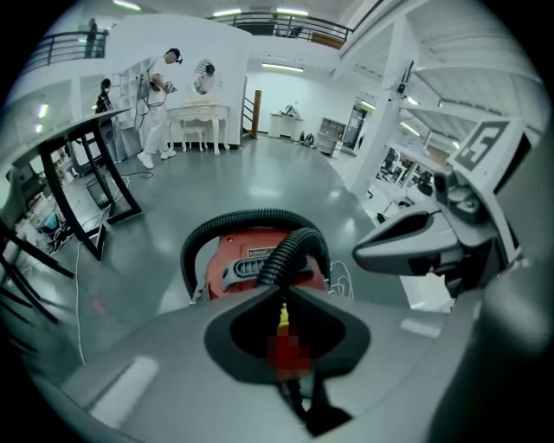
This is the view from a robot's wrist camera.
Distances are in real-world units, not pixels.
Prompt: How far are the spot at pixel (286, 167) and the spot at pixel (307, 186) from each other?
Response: Roughly 57.7cm.

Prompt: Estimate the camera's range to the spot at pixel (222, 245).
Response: Roughly 23.1cm.

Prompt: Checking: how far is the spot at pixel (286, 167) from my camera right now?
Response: Roughly 183.7cm from the viewpoint.

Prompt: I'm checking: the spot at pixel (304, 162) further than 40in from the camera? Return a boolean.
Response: True

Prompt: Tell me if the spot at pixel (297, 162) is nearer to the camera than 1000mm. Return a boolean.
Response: False

